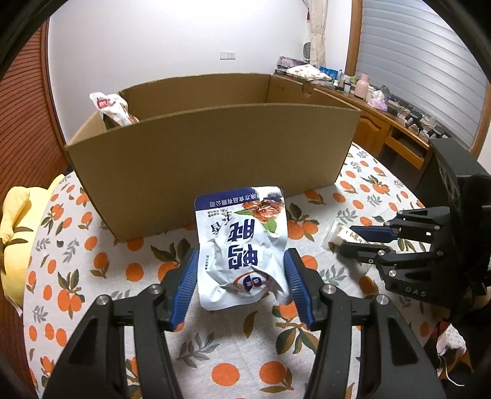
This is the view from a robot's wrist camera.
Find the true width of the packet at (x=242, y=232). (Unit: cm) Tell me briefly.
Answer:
Close to 5.7 centimetres.
